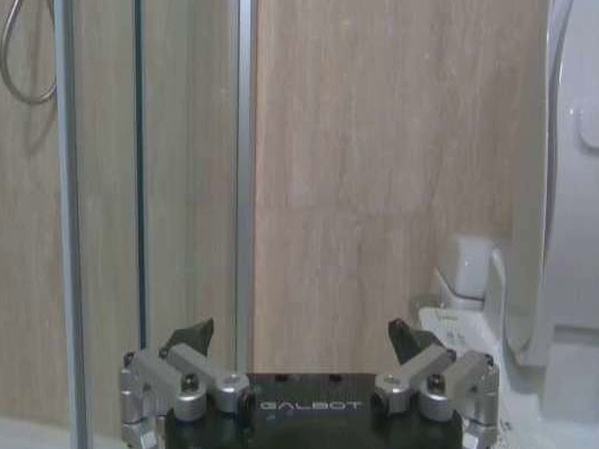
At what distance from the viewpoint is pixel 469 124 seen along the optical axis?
70.8 cm

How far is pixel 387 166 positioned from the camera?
0.724 meters

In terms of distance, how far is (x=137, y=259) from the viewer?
0.386m

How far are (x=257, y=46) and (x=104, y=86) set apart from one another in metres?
0.486

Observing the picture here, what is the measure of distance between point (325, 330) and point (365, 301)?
91 millimetres

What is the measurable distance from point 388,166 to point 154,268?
0.470m

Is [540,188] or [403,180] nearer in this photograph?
[540,188]

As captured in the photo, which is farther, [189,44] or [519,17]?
[519,17]

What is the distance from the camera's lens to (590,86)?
0.383 metres

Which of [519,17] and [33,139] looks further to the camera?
[33,139]

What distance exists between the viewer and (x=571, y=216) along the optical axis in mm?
361

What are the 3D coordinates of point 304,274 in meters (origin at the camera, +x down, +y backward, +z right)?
(0.075, -0.748, 0.007)

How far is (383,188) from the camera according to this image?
726 millimetres

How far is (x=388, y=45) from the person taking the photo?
2.356 feet

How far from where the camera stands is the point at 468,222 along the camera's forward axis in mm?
718

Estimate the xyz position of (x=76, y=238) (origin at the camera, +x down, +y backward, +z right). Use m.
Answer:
(0.008, -0.287, -0.179)

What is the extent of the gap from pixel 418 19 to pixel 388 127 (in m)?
0.164

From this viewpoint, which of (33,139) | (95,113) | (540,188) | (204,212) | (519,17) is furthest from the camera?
(33,139)

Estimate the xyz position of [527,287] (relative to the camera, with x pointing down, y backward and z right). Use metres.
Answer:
(0.052, -0.407, 0.247)

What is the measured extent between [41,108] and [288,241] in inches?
24.34

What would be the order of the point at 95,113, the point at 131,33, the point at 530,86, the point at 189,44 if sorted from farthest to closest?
the point at 189,44, the point at 530,86, the point at 131,33, the point at 95,113

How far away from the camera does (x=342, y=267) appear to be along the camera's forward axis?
739 mm

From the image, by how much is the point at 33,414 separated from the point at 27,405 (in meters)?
0.022
